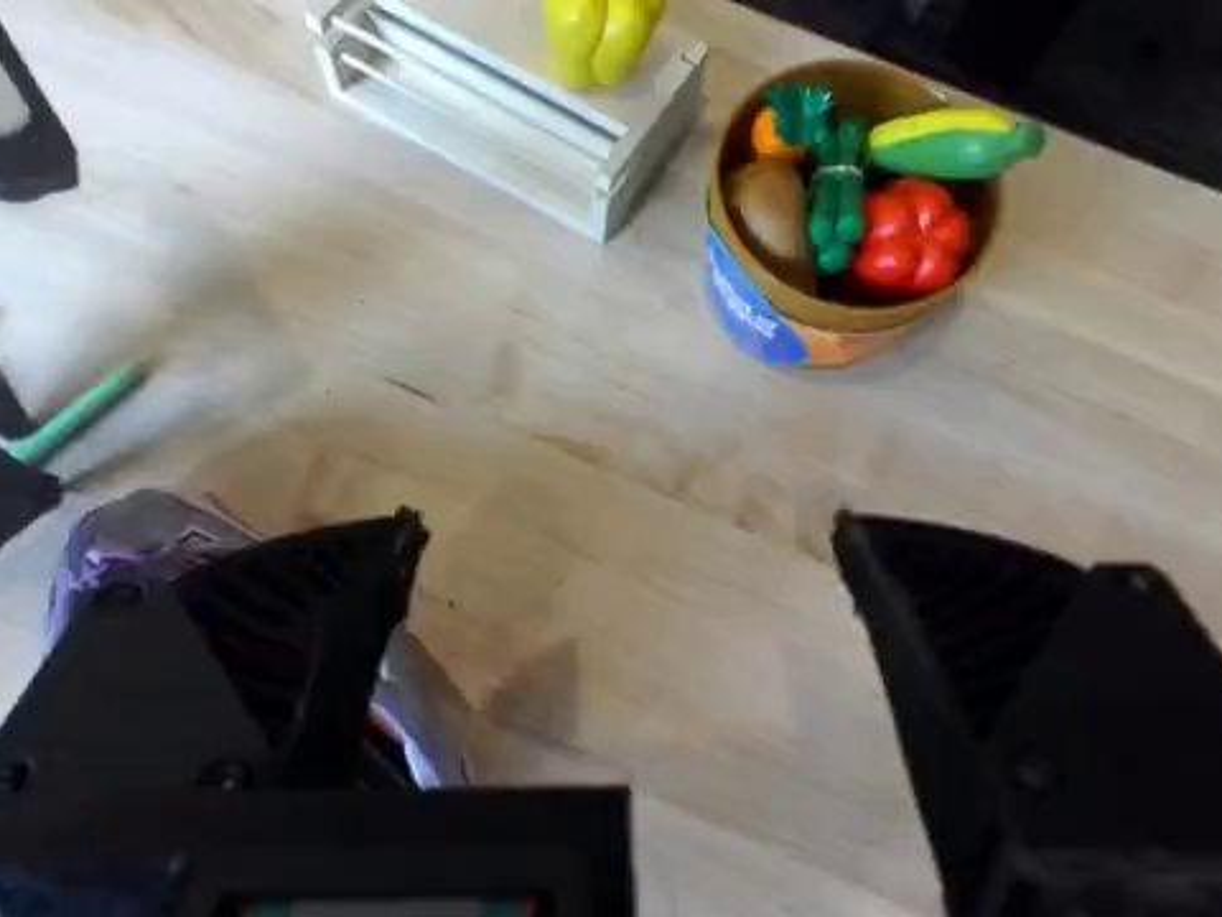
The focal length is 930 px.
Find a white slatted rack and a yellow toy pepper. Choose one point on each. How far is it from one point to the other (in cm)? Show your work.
White slatted rack: at (507, 108), depth: about 50.2 cm
Yellow toy pepper: at (604, 36), depth: about 45.0 cm
Difference in the image plane: about 5.5 cm
Depth difference = 50.2 - 45.0 = 5.2 cm
Distance = sqrt(difference in the image plane^2 + depth difference^2) = sqrt(5.5^2 + 5.2^2) = 7.6 cm
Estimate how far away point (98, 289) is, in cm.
49.4
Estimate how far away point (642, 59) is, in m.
0.49
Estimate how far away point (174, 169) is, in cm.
51.8
